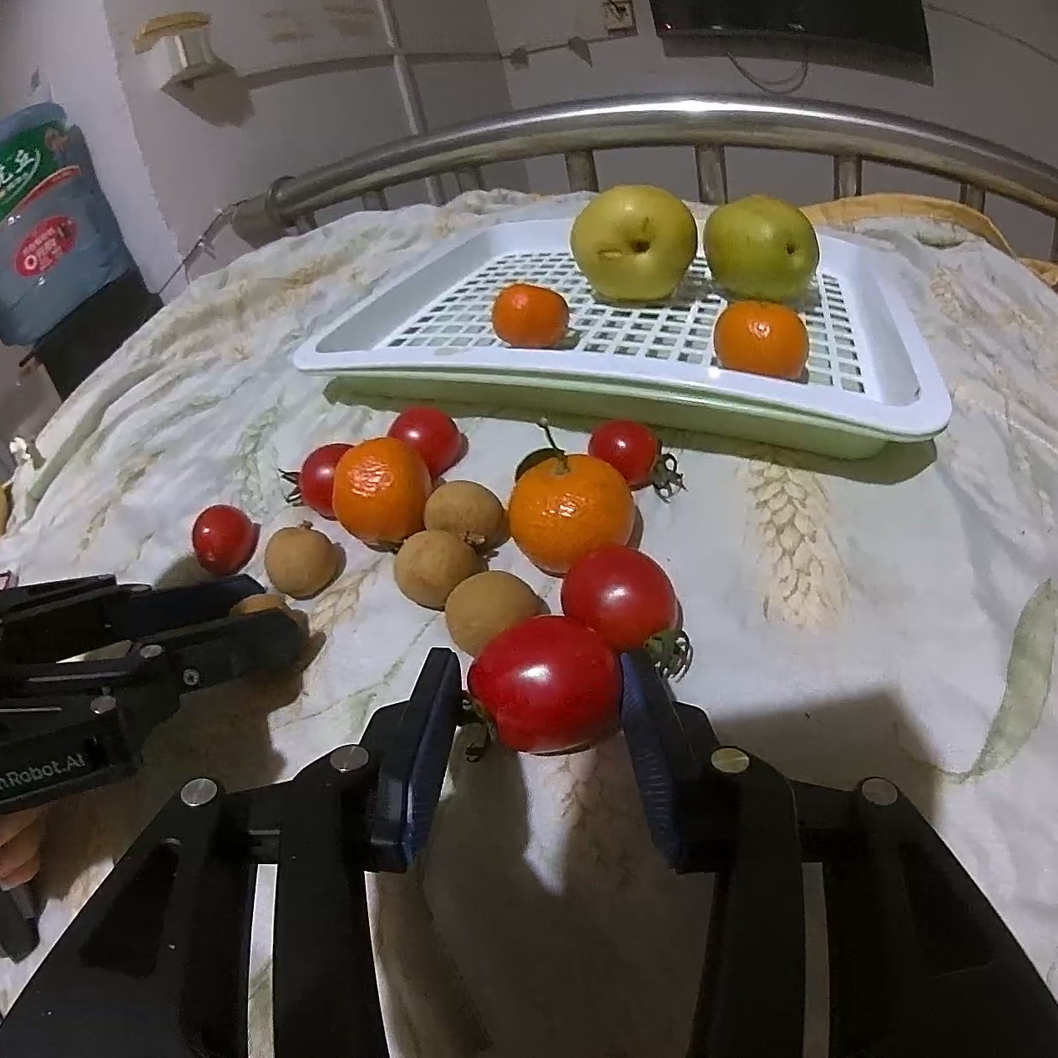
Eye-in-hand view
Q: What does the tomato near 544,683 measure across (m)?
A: around 0.031 metres
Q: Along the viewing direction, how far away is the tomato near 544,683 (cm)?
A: around 10.6 centimetres
